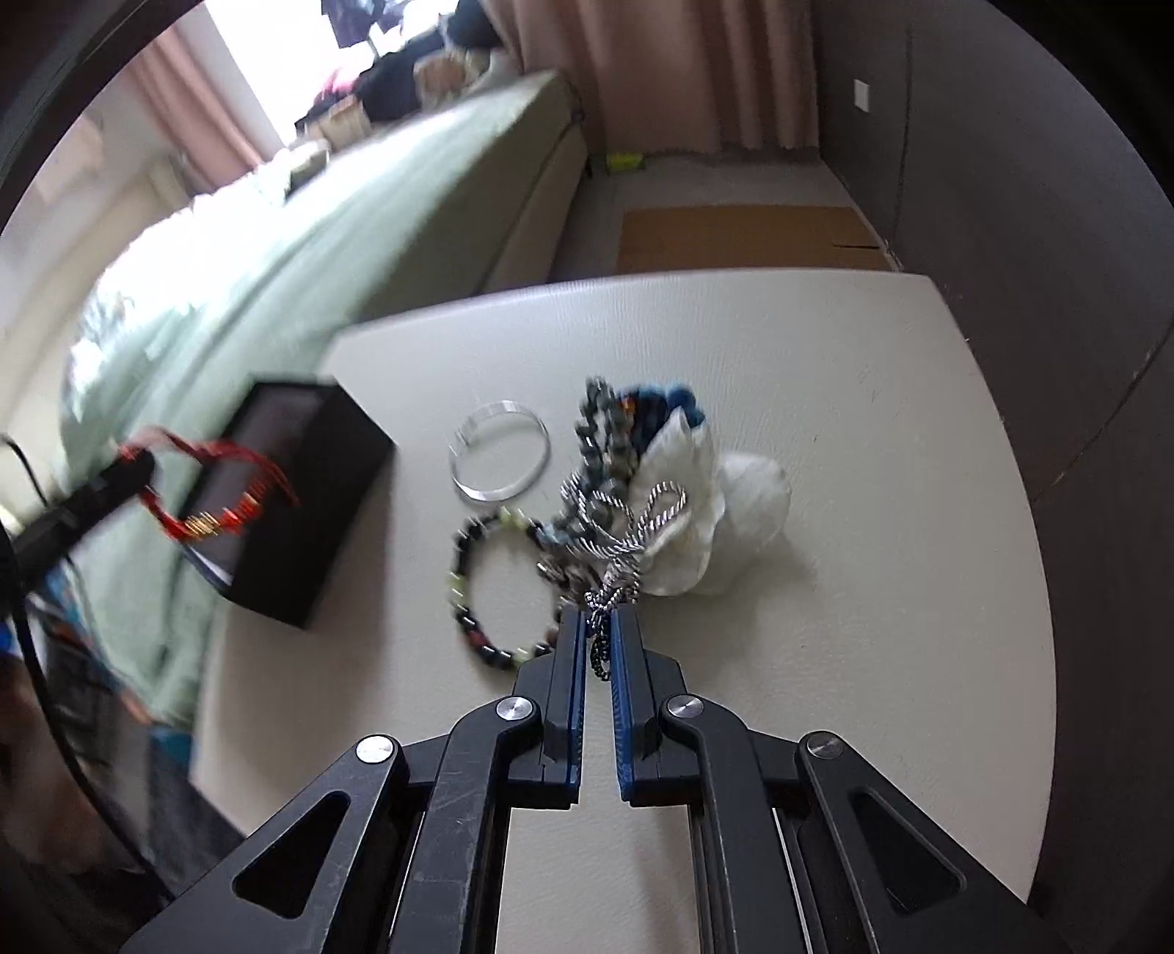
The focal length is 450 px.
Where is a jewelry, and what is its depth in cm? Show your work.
Position in the image: (467, 435)
Edges: (459, 491), (536, 414)
Apparent size = √((536 - 459)² + (491 - 414)²) = 109 px
Actual size ≈ 5.4 cm
Distance from the camera = focal length · actual size / apparent size = 450 · 5.4 / 109 = 22.3 cm
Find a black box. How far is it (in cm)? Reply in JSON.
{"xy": [271, 568], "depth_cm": 17.5}
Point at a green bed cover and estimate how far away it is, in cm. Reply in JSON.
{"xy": [405, 223], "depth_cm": 43.3}
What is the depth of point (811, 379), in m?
0.189
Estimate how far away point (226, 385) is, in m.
0.370
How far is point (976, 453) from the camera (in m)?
0.147
